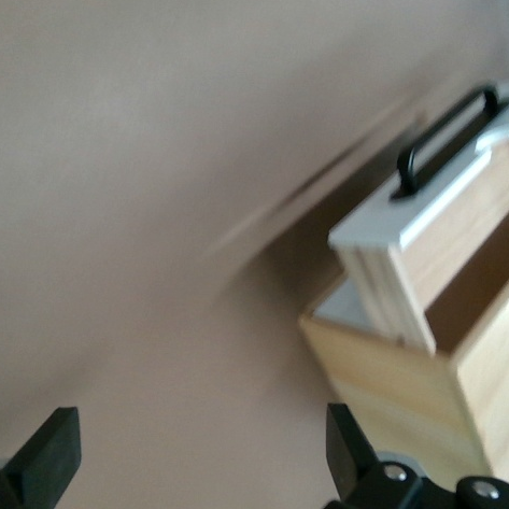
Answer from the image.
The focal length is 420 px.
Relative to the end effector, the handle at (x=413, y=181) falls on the right.
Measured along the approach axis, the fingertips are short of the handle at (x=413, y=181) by 21.8 centimeters.
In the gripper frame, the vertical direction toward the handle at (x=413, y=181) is up.
